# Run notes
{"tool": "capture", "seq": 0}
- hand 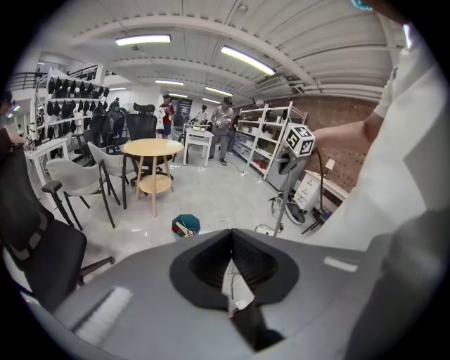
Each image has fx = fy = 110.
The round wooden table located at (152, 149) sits 0.80 metres from the camera.
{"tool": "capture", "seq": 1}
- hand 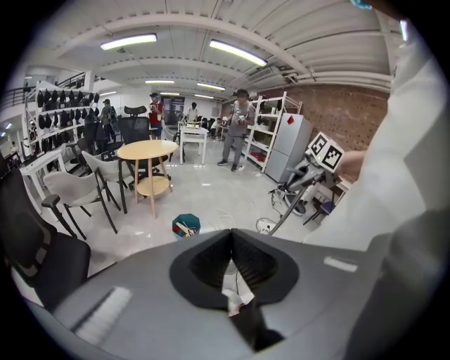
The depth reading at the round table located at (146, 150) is 0.79 metres.
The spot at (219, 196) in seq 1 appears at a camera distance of 1.55 metres.
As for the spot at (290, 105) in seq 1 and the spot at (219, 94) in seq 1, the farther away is the spot at (219, 94) in seq 1.
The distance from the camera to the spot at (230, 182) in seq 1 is 1.93 metres.
